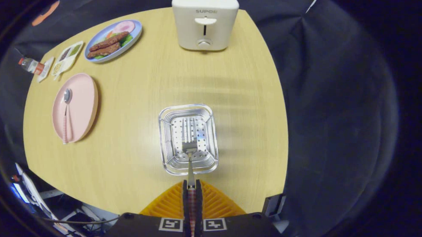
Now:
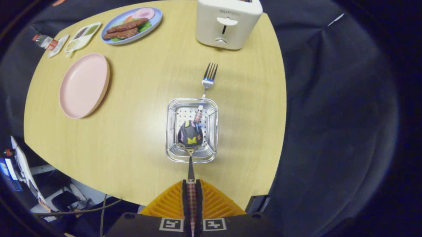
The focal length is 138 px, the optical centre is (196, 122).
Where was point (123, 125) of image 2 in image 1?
[119, 143]
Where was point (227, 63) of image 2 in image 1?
[214, 65]
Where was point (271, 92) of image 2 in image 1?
[265, 88]
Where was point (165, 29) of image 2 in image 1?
[146, 40]
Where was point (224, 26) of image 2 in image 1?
[204, 26]
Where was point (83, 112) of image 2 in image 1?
[78, 134]
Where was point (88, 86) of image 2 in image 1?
[79, 107]
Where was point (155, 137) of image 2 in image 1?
[152, 152]
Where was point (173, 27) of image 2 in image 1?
[155, 37]
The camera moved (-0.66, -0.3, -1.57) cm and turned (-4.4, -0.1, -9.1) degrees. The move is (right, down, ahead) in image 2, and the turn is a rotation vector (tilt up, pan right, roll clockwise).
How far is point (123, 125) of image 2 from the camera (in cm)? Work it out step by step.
Match in image 1: (119, 143)
Lens distortion: too large to triangulate
Depth: about 30.0 cm
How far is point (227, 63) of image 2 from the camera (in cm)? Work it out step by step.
Match in image 1: (214, 65)
Lens distortion: too large to triangulate
Depth: about 30.9 cm
